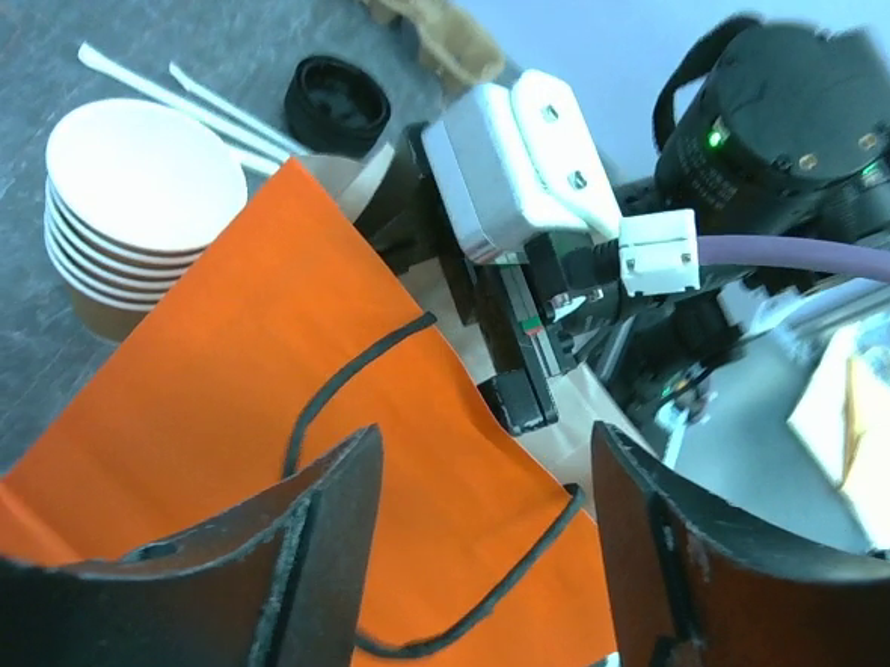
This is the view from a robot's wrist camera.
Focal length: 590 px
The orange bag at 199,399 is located 13.0 cm from the end effector's fingertips.
